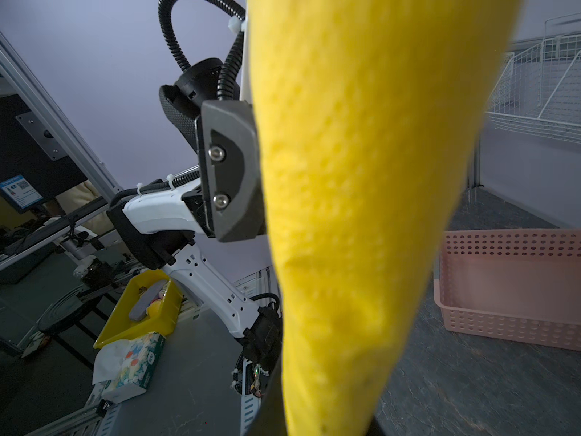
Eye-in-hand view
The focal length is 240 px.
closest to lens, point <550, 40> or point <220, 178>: Point <220, 178>.
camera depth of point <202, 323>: 78.5 centimetres.
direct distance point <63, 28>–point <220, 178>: 70.0 centimetres.
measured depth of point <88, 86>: 58.5 centimetres.
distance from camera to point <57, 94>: 58.6 centimetres.
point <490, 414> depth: 36.7 centimetres.
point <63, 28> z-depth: 53.6 centimetres.
